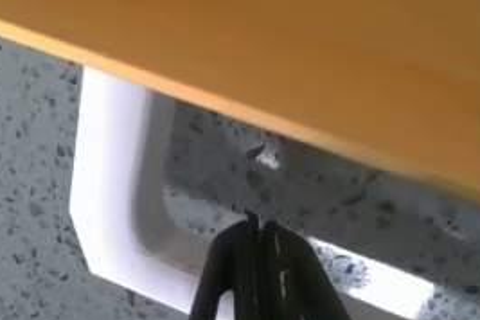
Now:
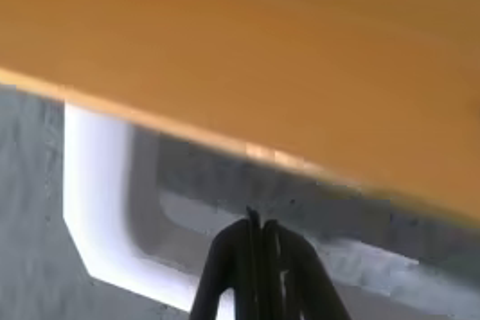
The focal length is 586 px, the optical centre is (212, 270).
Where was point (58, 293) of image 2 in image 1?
out of view
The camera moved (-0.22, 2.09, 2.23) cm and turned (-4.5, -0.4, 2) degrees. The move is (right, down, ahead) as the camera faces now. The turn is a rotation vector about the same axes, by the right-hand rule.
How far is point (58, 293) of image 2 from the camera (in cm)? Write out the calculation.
Match in image 1: out of view, so can't triangulate
Depth: about 18.8 cm
